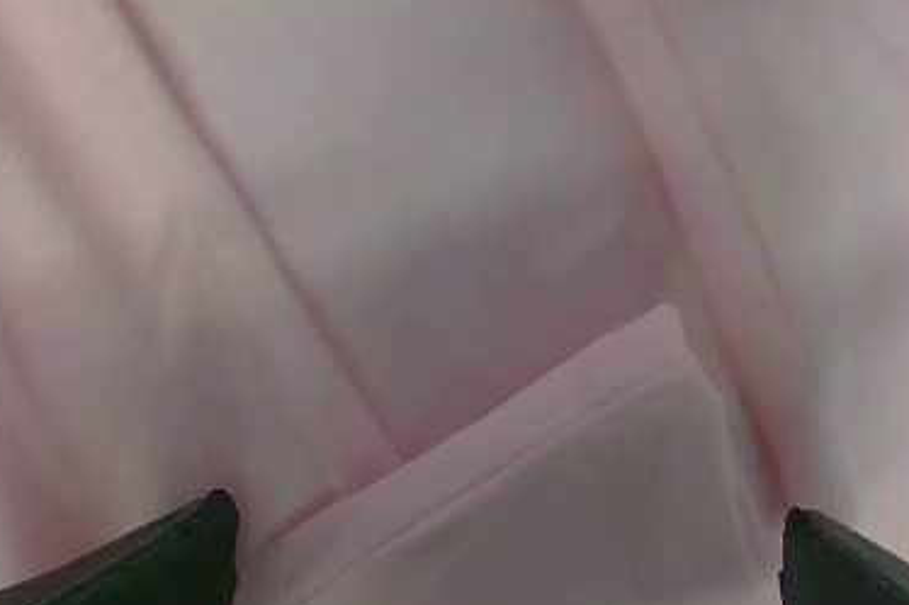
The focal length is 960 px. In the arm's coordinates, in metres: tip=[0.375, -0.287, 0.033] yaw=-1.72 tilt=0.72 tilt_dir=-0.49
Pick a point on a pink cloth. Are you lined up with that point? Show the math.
Pink cloth: pixel (533, 205)
Going straight down, the gripper lands at: (498, 514)
Offset right in the image ≈ 0.007 m
Offset up in the image ≈ 0.049 m
Image right, in the arm's axes = (cos(yaw), sin(yaw)) = (cos(-1.72), sin(-1.72)) = (-0.149, -0.989)
Image up, in the arm's axes = (-sin(yaw), cos(yaw)) = (0.989, -0.149)
Move = offset right × image right + offset up × image up = 0.007 × (-0.149, -0.989) + 0.049 × (0.989, -0.149) = (0.047, -0.014) m
Target = tip + move = (0.375, -0.287) + (0.047, -0.014) = (0.422, -0.301) m
Length of the move = √(0.047² + (-0.014)²) = 0.049 m
Lined up (within 0.02 m)? 0.049 ≥ 0.02, so no
